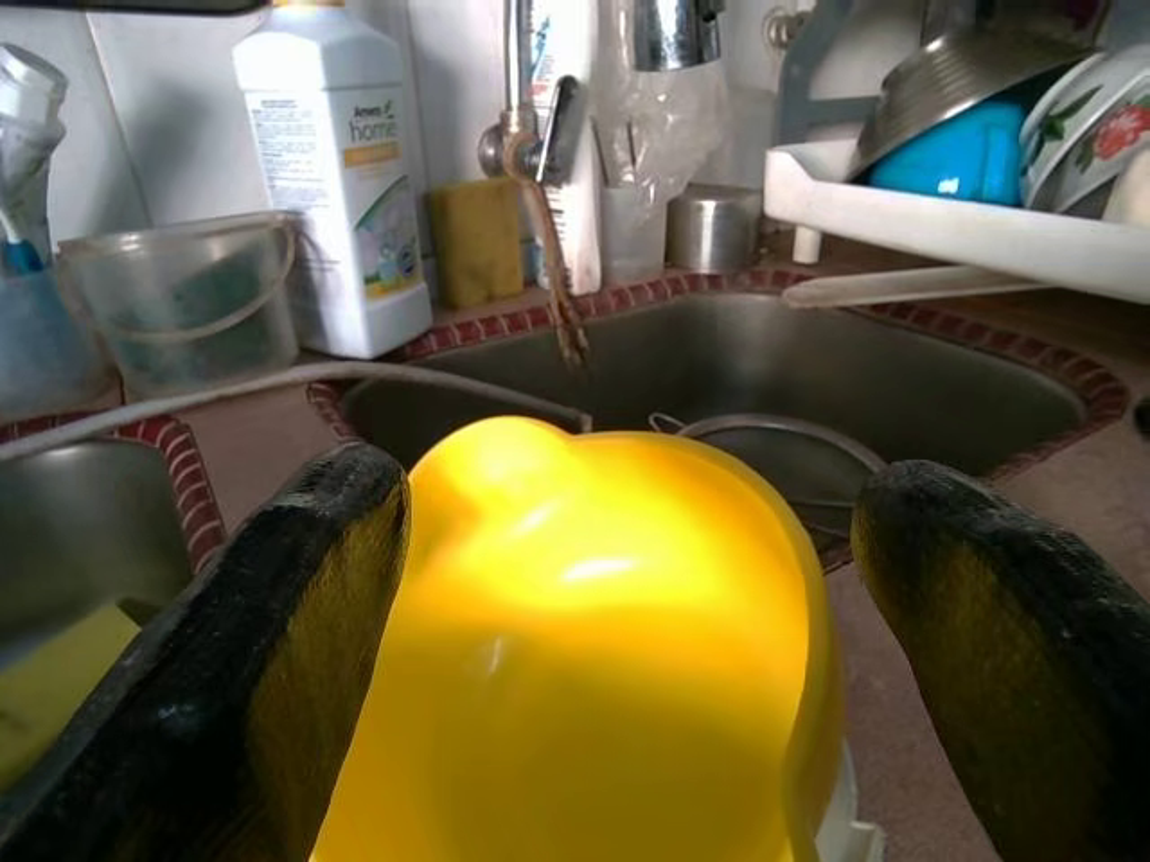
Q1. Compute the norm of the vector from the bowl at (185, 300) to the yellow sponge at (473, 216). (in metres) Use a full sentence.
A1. The bowl at (185, 300) and the yellow sponge at (473, 216) sit about 0.226 m from each other.

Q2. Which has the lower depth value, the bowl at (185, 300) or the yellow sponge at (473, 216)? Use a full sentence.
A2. Between the bowl at (185, 300) and the yellow sponge at (473, 216), the lens is nearest to the bowl.

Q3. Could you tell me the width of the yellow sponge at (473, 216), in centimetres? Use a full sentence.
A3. The width of the yellow sponge at (473, 216) is 6.5 cm.

